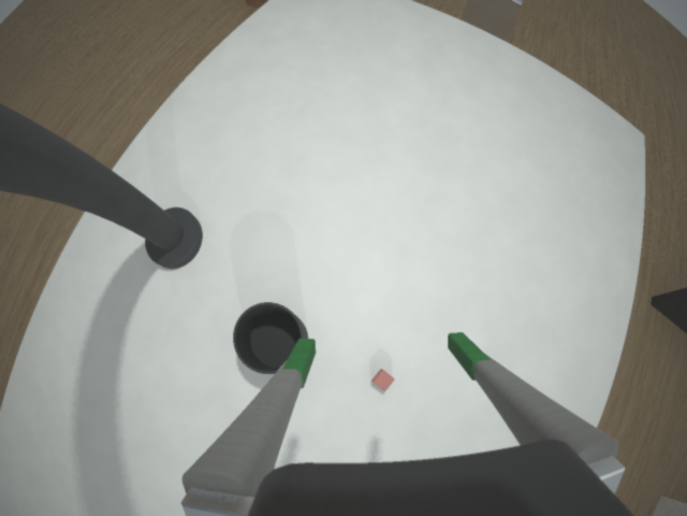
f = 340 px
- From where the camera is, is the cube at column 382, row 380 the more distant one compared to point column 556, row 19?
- no
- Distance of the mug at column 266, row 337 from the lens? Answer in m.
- 0.433 m
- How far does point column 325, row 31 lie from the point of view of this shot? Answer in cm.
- 58.8 cm
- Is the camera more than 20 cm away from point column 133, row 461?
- yes
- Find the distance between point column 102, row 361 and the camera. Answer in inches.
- 16.3 in
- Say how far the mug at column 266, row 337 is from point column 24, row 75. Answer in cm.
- 263.5 cm
